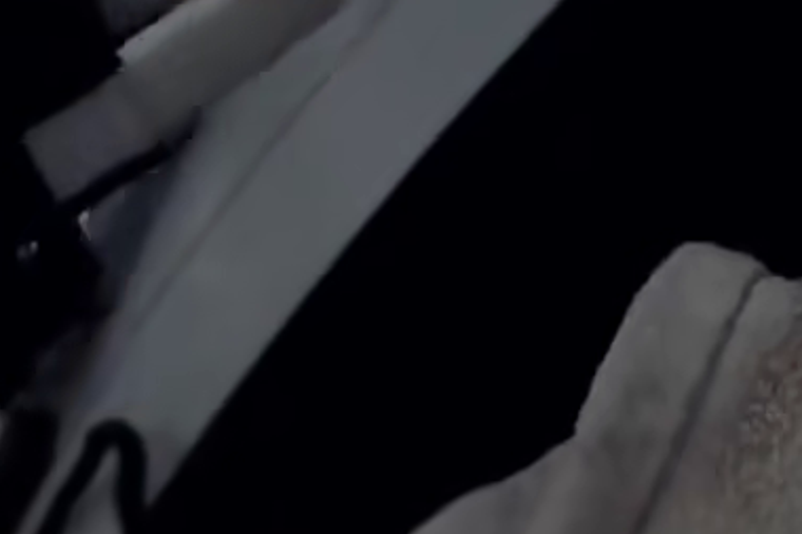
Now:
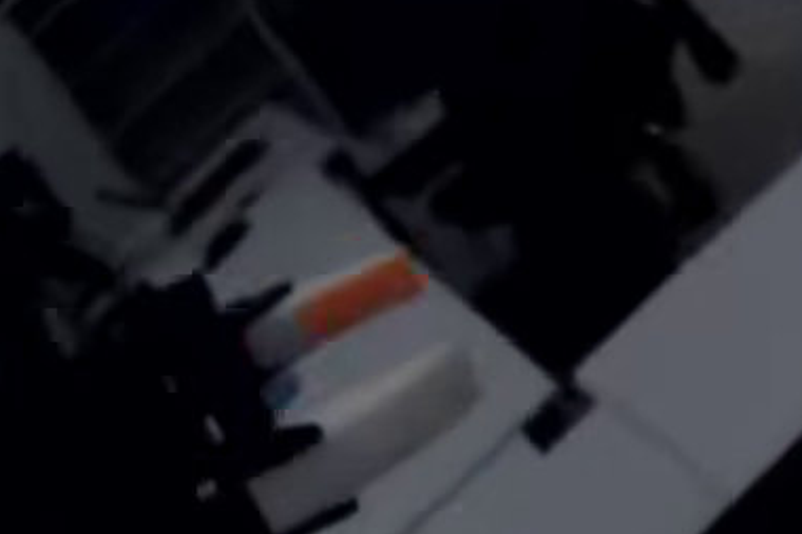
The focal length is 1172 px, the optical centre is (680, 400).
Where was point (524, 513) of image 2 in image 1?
out of view
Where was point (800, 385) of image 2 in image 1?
out of view
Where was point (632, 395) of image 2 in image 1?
out of view
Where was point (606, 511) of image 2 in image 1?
out of view
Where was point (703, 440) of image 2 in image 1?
out of view
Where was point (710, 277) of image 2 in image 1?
out of view
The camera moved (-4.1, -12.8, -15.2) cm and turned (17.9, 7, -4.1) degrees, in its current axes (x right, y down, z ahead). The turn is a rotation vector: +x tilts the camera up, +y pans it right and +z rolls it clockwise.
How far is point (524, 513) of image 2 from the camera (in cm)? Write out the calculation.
Match in image 1: out of view, so can't triangulate
Depth by eye: about 69.8 cm
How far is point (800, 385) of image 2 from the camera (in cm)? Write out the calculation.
Match in image 1: out of view, so can't triangulate
Depth by eye: about 65.0 cm
